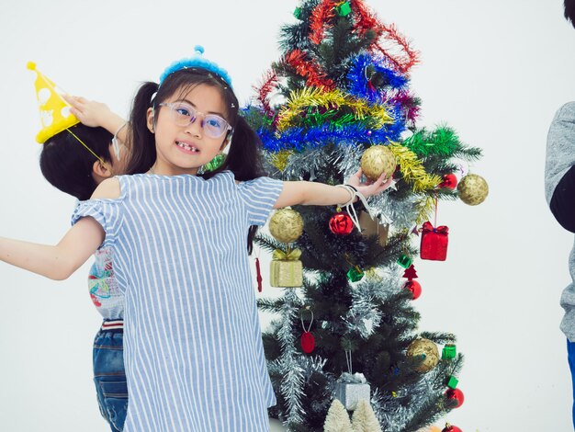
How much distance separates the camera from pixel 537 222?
2240 millimetres

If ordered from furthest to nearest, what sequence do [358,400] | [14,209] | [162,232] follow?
[14,209] > [358,400] > [162,232]

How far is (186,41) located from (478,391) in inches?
53.4

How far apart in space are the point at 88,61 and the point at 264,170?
0.93 meters

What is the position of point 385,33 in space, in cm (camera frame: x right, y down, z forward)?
(20, -38, 151)

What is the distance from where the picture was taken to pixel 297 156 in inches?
56.4

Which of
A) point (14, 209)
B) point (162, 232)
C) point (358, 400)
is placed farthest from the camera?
point (14, 209)

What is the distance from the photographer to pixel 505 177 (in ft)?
7.28

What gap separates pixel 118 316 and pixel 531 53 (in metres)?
1.62

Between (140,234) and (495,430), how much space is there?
1532mm

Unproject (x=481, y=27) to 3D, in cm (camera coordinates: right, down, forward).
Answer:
(60, -58, 224)

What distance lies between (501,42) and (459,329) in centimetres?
89

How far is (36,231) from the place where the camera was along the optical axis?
2.02 meters

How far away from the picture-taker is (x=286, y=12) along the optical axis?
2.13 metres

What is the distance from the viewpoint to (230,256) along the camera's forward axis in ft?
3.54

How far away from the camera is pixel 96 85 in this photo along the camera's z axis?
203cm

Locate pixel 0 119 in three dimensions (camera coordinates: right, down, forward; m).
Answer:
(-0.79, -0.26, 2.00)

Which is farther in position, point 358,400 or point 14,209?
point 14,209

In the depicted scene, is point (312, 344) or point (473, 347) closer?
point (312, 344)

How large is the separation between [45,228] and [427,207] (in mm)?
1113

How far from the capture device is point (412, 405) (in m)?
1.53

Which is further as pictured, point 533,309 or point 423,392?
point 533,309

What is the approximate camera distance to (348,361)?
4.83 ft
